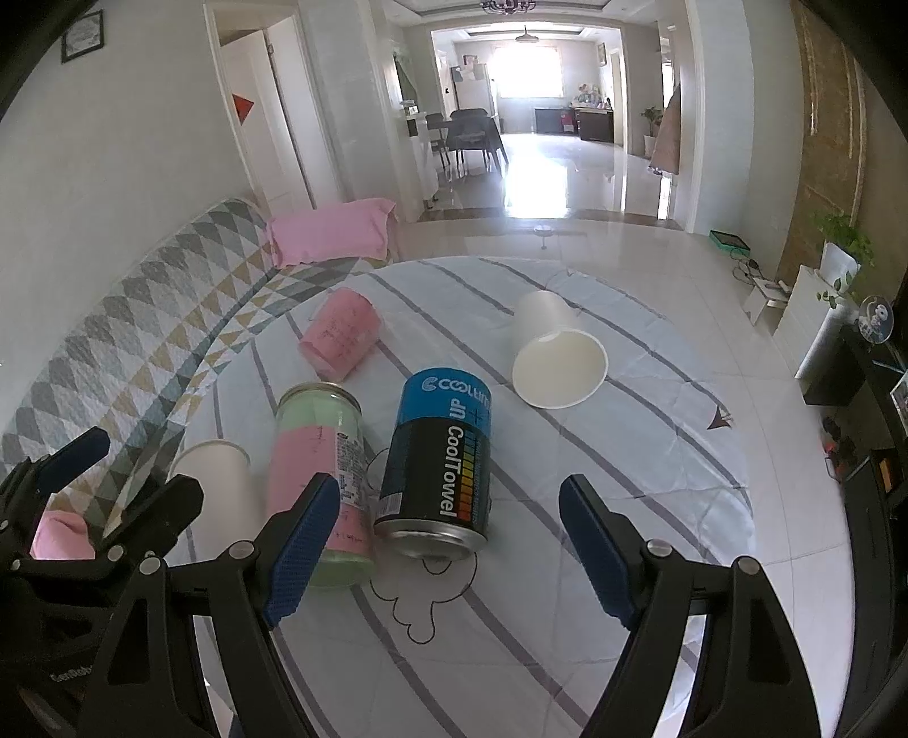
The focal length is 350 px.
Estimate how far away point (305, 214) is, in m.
1.27
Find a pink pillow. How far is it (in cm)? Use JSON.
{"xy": [351, 229], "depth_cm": 126.0}
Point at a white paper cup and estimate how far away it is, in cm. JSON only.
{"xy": [559, 362], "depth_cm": 24.1}
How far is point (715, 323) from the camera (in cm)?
129.0
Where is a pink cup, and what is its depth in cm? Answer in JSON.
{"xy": [341, 334], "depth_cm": 29.7}
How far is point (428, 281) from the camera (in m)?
0.42
